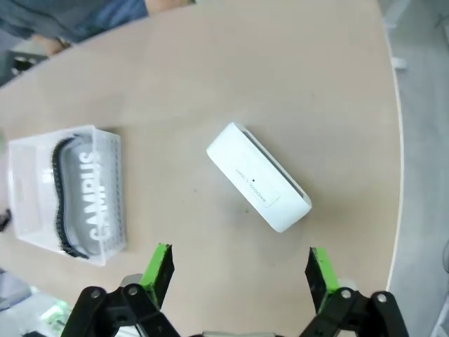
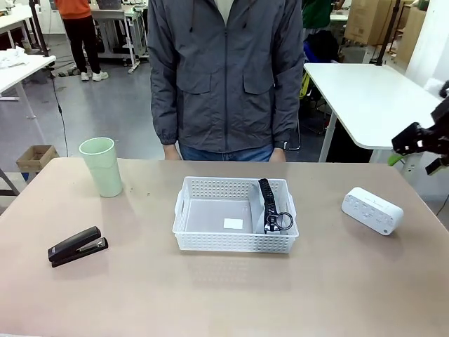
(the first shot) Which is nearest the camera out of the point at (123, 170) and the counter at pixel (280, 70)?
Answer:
the counter at pixel (280, 70)
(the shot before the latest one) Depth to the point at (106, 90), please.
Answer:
407 millimetres
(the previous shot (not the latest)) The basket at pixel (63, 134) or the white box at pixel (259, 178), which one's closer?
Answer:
the white box
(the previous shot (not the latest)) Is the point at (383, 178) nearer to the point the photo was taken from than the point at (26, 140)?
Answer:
yes
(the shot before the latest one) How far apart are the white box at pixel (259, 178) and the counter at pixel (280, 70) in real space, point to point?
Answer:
162 millimetres
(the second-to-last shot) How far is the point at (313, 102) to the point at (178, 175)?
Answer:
221 millimetres
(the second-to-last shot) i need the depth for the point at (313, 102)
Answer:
320 millimetres
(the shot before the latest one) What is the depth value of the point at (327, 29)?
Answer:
306 millimetres
